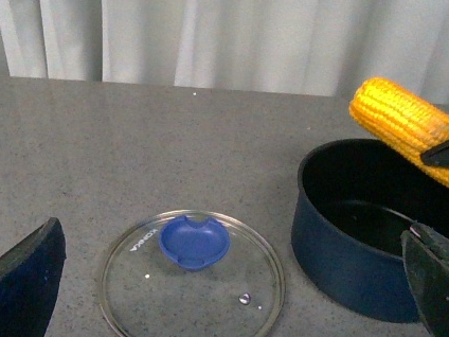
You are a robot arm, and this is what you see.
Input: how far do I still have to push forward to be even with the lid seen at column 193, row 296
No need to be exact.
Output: 18 centimetres.
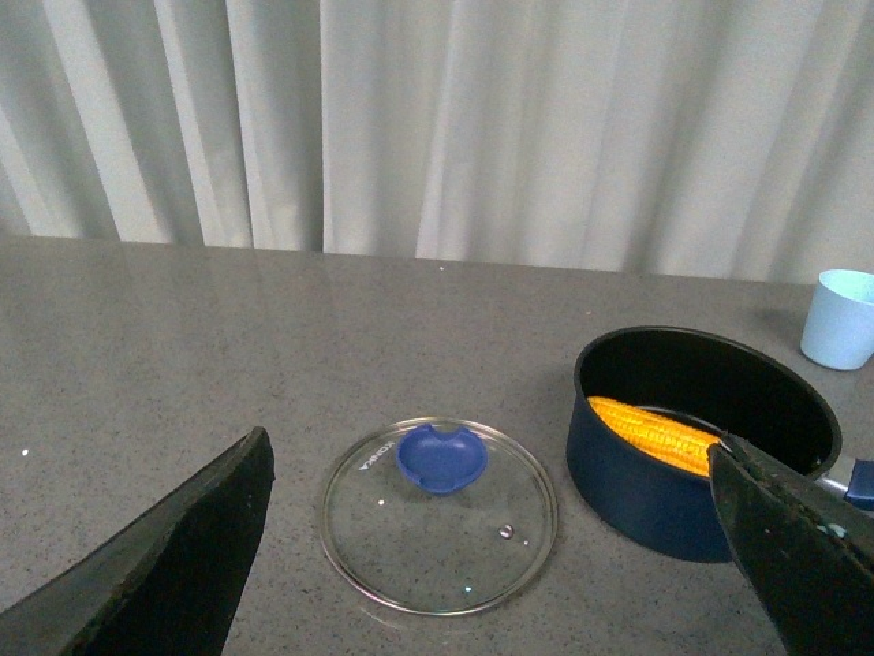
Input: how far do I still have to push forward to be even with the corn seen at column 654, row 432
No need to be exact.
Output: 21 centimetres.
